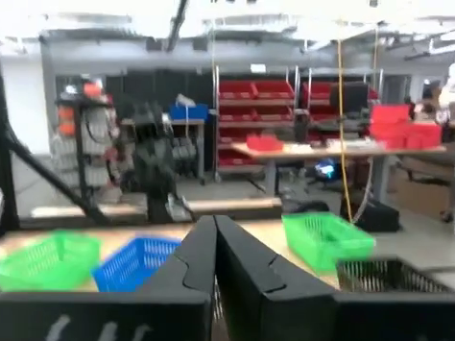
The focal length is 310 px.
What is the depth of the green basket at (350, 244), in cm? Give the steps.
Physical size ≈ 15.2 cm
Edge pixels: (288, 243), (374, 243)
Size in pixels = 374 − 288 = 86 px
Distance from the camera = focal length × physical size ÷ size in pixels = 310 × 15.2 ÷ 86 = 54.8 cm
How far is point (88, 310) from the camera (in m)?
0.04
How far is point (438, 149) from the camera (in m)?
2.75
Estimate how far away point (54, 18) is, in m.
4.41
